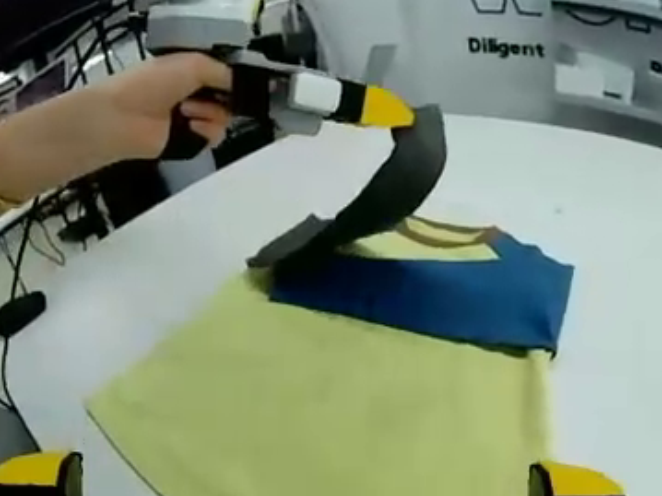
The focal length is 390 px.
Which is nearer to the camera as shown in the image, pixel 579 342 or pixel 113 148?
pixel 113 148

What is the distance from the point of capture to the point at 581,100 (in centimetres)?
159.2

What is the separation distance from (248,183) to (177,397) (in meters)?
0.518

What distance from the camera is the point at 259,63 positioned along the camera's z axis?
0.203 m

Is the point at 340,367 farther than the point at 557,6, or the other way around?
the point at 557,6

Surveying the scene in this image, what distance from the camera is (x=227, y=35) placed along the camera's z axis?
193 millimetres

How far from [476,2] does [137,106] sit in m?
2.704

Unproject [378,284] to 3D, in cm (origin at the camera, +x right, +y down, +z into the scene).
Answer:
(4.9, 3.7, 39.3)

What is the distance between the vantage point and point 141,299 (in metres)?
0.442

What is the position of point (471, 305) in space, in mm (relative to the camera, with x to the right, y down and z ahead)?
(131, 51, 344)

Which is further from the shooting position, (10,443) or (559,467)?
(10,443)

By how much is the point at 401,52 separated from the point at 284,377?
8.239 ft

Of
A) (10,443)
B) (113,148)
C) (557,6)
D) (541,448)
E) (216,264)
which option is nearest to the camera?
(113,148)

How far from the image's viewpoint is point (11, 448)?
0.808 ft

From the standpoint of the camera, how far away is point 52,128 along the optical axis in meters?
0.170

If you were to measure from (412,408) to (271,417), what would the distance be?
0.106 metres

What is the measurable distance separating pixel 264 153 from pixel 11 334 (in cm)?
69.4

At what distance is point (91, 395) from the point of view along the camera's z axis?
0.997ft

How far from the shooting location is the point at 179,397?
0.973 ft

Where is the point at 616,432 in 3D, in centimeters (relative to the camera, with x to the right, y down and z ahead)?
(21.4, 12.6, 20.4)

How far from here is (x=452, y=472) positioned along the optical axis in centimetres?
21.3

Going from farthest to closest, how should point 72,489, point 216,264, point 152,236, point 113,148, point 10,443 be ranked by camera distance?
point 152,236 → point 216,264 → point 10,443 → point 113,148 → point 72,489

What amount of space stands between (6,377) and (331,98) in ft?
1.572
